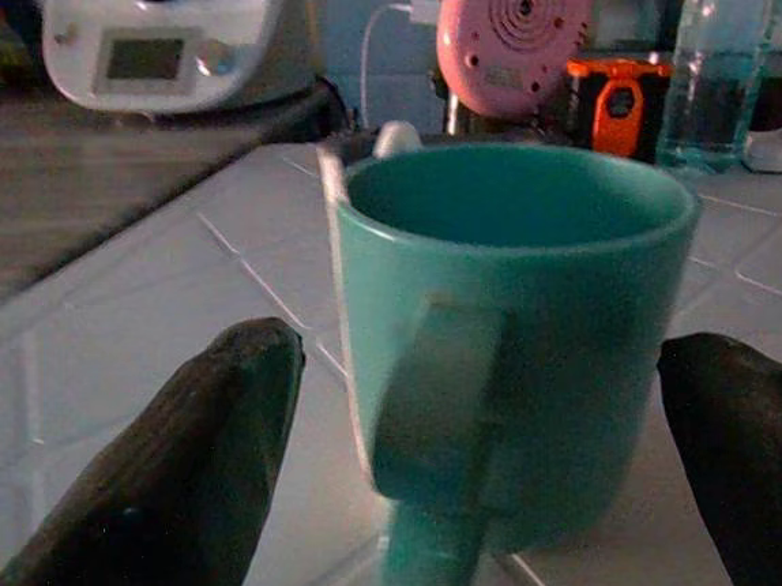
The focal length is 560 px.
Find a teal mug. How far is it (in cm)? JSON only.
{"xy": [510, 273], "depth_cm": 9.2}
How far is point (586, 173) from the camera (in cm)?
15.3
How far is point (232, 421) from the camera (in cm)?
7.0
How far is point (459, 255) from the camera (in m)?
0.092
